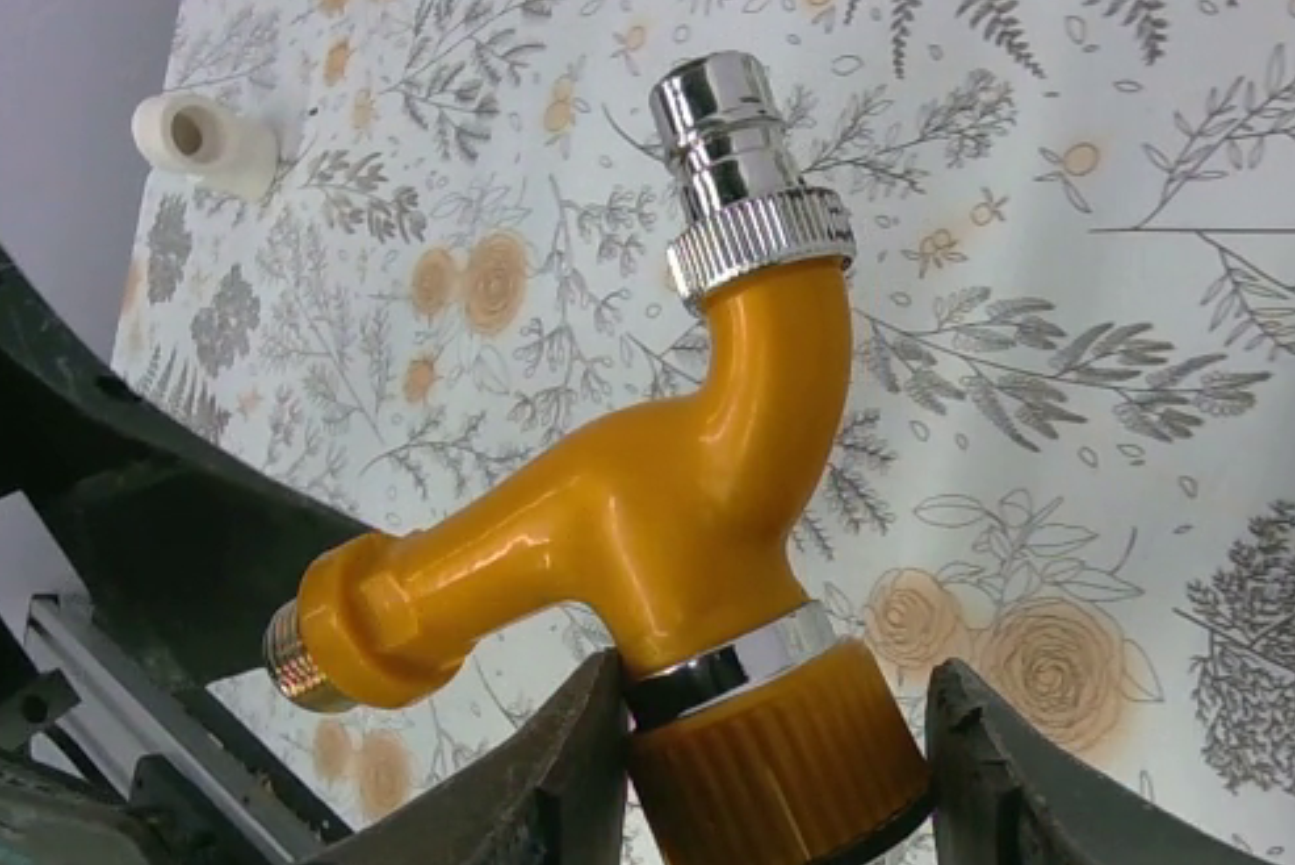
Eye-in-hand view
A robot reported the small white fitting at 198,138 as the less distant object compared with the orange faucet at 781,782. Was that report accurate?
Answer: no
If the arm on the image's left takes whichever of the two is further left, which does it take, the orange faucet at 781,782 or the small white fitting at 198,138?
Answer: the small white fitting
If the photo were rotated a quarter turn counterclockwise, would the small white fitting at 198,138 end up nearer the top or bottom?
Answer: bottom
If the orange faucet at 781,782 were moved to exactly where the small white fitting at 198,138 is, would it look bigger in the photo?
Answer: no
